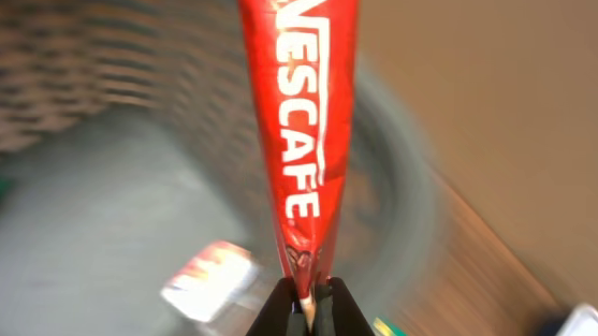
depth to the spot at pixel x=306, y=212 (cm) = 7.6
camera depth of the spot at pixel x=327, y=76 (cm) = 7.2
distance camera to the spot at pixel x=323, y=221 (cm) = 7.7
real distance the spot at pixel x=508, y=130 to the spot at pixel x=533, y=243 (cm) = 20.9
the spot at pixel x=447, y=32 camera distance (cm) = 42.6
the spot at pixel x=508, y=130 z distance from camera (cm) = 44.7
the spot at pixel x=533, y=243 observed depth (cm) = 53.0
